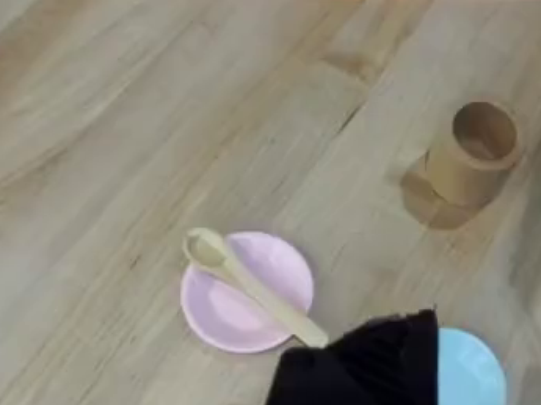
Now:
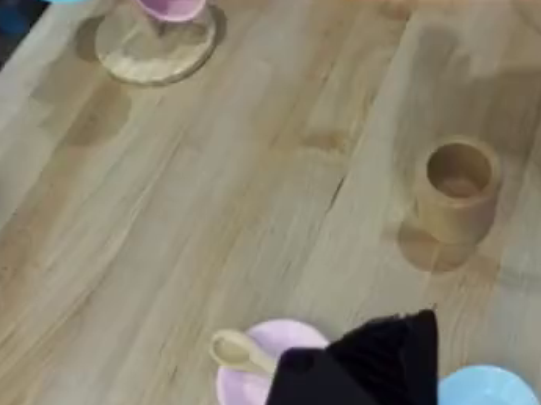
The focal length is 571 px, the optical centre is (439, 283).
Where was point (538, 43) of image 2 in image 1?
out of view
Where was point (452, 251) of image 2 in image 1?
[452, 211]
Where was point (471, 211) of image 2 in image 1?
[486, 176]
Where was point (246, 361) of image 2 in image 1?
[219, 266]
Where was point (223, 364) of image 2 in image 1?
[193, 263]
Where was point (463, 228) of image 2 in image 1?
[468, 191]
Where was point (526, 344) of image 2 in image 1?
[502, 320]
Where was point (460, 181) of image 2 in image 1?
[477, 143]
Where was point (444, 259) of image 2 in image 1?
[442, 217]
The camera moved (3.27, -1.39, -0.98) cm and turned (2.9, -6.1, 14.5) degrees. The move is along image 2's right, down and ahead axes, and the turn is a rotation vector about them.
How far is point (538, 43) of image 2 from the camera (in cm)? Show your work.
Match in image 1: out of view, so can't triangulate
Estimated depth ≈ 49.8 cm
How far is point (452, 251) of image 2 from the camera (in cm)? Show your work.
Match in image 1: (452, 211)
Lens distortion: small
Corrected for the turn = (452, 211) rotated by (-2.9, 6.1, -14.5) degrees = (497, 231)
Parallax in x = 497 − 452 = 45 px
Pixels from centre = 497 − 439 = 58 px
Depth = (focal length × move right − pixels from centre × move ahead) ÷ parallax = (571 × 3.27 − 58 × (-0.98)) ÷ 45 = (1867.17 − (-56.84)) ÷ 45 = 1924.01 ÷ 45 = 42.8 cm
